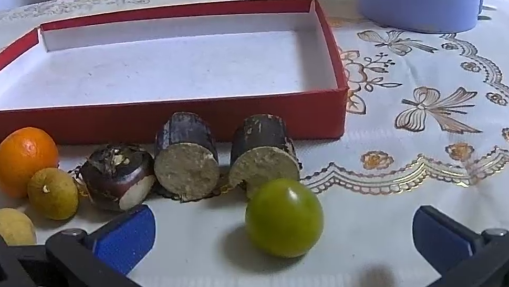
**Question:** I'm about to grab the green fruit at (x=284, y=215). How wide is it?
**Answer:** approx. 33 millimetres

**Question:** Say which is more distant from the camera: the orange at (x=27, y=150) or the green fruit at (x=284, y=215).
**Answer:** the orange

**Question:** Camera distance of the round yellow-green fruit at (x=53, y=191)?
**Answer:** approx. 172 millimetres

